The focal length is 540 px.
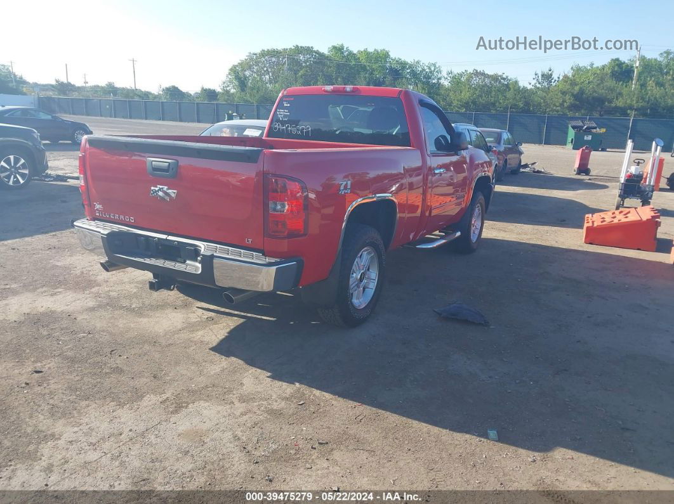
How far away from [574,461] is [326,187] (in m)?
2.42

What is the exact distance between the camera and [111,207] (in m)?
4.56

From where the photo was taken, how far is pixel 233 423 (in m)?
3.46

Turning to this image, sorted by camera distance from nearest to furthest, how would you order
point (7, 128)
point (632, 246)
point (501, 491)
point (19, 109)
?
point (501, 491) < point (632, 246) < point (7, 128) < point (19, 109)

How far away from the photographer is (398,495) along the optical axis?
286 cm

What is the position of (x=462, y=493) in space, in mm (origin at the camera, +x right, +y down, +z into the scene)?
(672, 1297, 2889)

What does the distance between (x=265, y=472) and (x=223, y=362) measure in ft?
4.60

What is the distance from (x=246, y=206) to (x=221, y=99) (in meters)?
61.4

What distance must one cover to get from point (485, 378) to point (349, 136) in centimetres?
309

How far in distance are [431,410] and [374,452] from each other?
0.65 metres

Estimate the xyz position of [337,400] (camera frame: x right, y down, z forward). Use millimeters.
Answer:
(7, 1040, 3773)

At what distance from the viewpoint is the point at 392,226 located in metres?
5.30

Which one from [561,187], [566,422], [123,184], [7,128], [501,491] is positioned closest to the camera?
[501,491]

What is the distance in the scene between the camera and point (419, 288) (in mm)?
6258

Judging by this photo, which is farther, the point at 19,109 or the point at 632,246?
the point at 19,109

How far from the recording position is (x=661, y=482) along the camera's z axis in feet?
9.96

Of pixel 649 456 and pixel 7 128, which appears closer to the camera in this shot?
pixel 649 456

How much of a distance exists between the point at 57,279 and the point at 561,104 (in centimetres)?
4871

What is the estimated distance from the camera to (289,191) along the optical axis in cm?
375

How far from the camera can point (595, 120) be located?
3797 centimetres

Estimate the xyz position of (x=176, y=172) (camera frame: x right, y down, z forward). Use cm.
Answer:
(-121, -60, 406)

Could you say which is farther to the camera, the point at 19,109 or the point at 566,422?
the point at 19,109

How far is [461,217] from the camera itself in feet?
24.5
